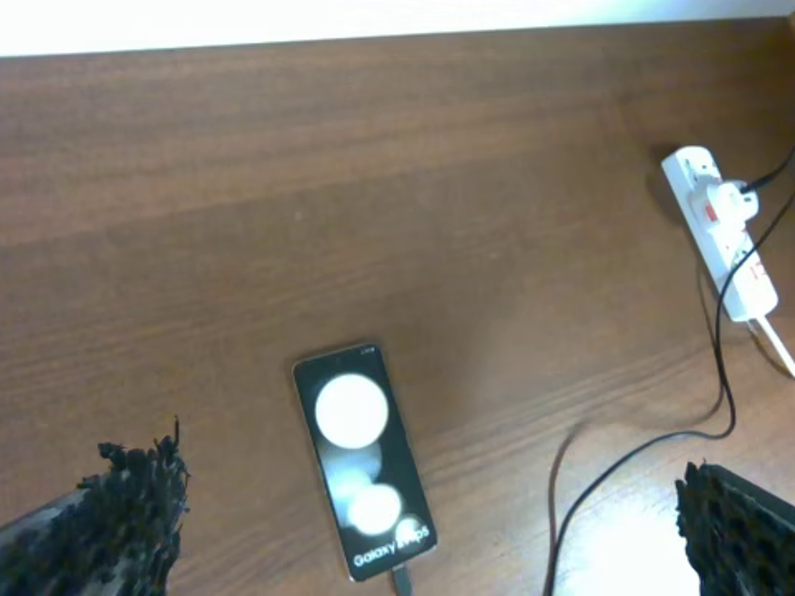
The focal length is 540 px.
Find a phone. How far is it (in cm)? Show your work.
Location: (385, 527)
Edge pixels: (322, 473), (408, 449)
Size in the image = sqrt((408 - 322)^2 + (473 - 449)^2) = 89 px
Real size ≈ 6.7 cm
Depth = focal length * real size / size in the image = 540 * 6.7 / 89 = 40.7 cm
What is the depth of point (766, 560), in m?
0.07
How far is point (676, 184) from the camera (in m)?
0.62
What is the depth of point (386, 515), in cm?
40.0
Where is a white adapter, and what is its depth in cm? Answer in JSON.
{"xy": [716, 206], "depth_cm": 56.8}
